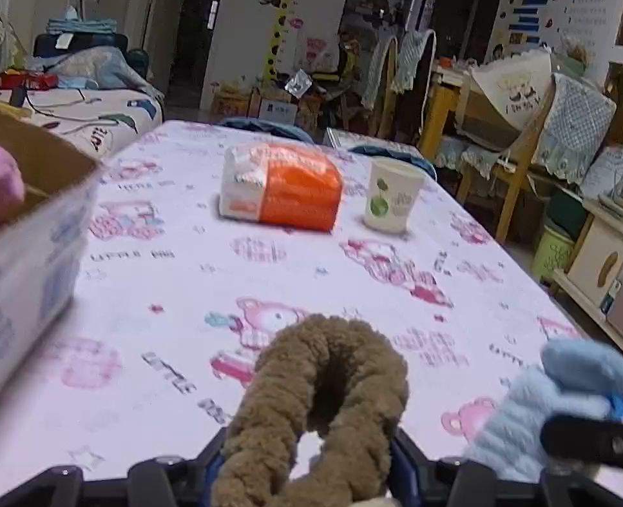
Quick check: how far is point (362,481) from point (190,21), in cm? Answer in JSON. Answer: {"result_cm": 449.7}
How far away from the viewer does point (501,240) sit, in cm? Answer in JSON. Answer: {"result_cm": 186.8}
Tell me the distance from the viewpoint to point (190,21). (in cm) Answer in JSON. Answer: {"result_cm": 389.3}
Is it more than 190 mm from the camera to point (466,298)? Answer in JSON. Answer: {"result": true}
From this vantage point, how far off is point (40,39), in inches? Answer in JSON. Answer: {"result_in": 61.3}
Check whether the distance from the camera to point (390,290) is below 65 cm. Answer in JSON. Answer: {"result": true}
